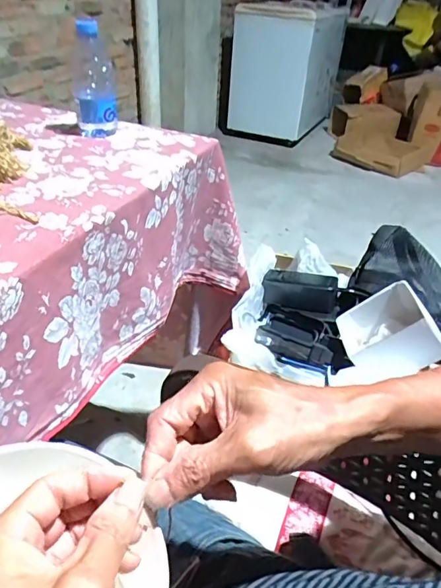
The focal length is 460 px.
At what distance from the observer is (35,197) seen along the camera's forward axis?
551 mm

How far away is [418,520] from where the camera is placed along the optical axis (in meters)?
0.45

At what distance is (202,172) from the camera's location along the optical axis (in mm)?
735

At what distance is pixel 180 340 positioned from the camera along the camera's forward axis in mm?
1059

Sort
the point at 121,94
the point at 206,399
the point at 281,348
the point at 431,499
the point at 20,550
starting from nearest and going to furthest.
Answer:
the point at 20,550 → the point at 206,399 → the point at 431,499 → the point at 281,348 → the point at 121,94

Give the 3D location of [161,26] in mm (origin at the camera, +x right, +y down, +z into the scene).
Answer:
(-314, -1425, 2428)

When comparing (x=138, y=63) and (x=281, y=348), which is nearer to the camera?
(x=281, y=348)

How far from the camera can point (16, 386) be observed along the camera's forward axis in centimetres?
45.1

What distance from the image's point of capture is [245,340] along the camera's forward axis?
66.6 centimetres

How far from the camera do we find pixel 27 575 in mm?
200

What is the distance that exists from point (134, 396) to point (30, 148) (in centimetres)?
79.9

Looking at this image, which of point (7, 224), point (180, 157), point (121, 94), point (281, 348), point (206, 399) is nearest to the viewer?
point (206, 399)

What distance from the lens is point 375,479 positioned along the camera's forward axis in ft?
1.51

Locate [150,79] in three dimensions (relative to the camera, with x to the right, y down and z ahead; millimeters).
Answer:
(-386, -1188, 2529)

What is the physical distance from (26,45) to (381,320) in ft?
6.00

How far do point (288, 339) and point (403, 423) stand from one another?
0.46 meters

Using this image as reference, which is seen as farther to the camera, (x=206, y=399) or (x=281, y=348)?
(x=281, y=348)

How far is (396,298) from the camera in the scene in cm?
66.5

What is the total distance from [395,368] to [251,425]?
414 millimetres

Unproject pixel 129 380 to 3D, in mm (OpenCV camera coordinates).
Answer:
(-265, 252, 1334)

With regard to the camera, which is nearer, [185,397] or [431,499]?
[185,397]

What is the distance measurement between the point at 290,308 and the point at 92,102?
0.47m

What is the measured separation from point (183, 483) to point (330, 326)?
20.97 inches
